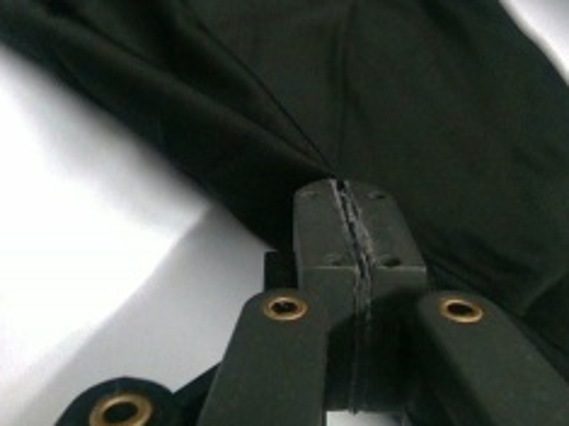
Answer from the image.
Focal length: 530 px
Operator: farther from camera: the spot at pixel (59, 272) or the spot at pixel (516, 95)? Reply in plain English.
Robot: Of the spot at pixel (59, 272) and the spot at pixel (516, 95), the one sitting further away is the spot at pixel (516, 95).
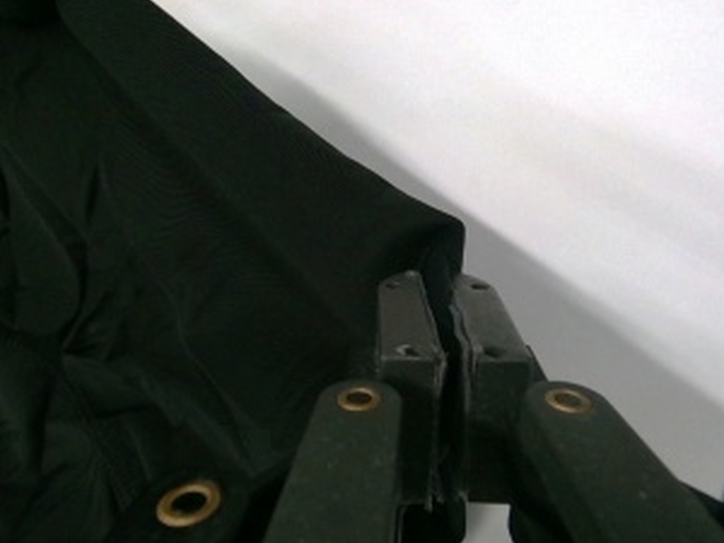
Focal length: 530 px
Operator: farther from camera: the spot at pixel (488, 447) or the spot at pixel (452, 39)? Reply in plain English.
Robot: Of the spot at pixel (488, 447) and the spot at pixel (452, 39), the one sitting further away is the spot at pixel (452, 39).
